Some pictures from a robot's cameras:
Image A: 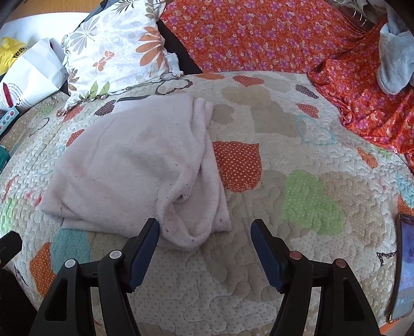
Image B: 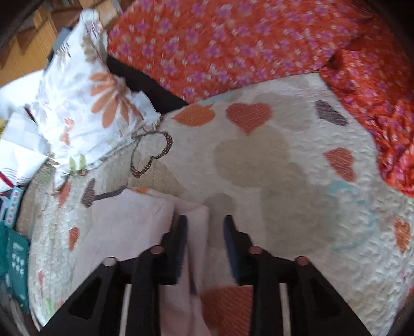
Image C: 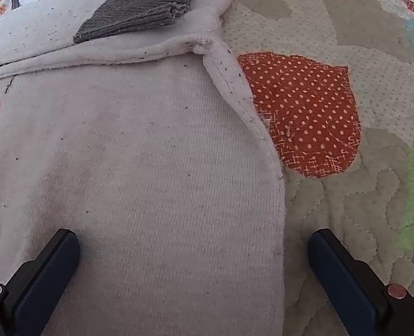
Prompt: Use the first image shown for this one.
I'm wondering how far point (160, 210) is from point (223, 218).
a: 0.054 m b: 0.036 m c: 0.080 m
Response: a

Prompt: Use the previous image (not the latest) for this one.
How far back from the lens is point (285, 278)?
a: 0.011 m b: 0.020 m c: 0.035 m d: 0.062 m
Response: d

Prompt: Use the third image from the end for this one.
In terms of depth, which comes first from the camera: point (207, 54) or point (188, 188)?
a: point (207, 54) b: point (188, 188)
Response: b

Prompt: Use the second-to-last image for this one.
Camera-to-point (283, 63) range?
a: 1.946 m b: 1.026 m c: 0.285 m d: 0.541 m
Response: c

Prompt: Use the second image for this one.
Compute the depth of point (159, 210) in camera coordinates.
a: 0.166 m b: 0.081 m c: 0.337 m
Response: a

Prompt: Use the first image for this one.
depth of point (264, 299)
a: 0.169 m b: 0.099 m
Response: b

